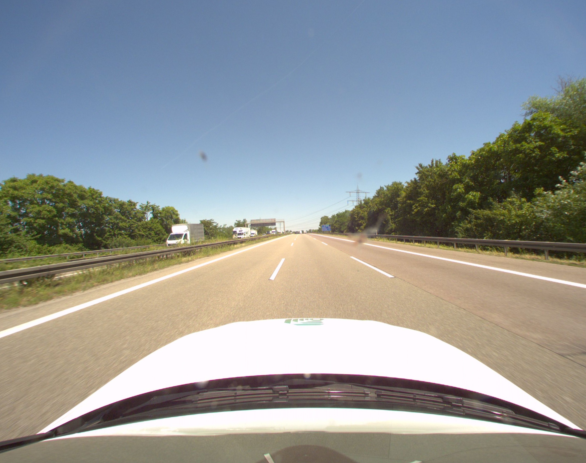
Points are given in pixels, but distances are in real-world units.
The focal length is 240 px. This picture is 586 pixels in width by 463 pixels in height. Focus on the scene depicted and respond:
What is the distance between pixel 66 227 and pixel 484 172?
48846 mm

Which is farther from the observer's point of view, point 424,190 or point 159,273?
point 424,190

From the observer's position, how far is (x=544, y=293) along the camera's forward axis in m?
5.04

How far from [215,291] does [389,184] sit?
1701 inches

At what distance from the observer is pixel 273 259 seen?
13.3 metres

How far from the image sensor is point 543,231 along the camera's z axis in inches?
498

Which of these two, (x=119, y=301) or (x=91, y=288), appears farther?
(x=91, y=288)

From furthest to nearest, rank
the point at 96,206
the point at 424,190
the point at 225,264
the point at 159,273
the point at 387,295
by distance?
the point at 96,206, the point at 424,190, the point at 225,264, the point at 159,273, the point at 387,295

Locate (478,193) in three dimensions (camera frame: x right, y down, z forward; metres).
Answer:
(14.98, -3.02, 18.84)

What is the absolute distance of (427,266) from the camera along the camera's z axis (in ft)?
29.6

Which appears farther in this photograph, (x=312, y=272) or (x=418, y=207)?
(x=418, y=207)

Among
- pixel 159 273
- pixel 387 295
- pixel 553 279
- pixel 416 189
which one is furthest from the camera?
pixel 416 189

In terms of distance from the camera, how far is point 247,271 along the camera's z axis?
9.40 metres

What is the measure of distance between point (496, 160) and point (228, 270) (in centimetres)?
2534

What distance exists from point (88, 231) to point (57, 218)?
4942 mm

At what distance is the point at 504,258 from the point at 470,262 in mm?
2034

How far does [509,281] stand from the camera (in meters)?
6.17

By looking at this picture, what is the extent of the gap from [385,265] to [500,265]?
4062mm

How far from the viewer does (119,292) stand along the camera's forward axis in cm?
669

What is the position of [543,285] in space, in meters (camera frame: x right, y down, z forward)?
(6.11, 1.29, 5.66)

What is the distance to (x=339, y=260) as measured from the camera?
1177cm

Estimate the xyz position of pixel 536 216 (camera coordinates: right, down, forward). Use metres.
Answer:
(14.49, -0.85, 13.78)

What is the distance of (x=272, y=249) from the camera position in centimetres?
2097
